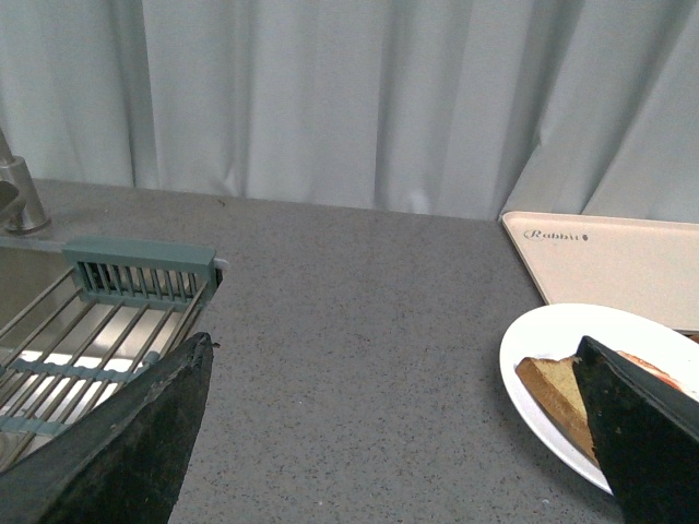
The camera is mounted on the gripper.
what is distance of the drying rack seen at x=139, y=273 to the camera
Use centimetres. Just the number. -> 53
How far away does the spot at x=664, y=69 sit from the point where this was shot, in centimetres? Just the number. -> 55
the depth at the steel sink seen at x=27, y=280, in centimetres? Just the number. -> 56
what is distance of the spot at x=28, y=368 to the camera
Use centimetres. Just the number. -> 44
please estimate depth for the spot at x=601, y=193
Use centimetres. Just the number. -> 67
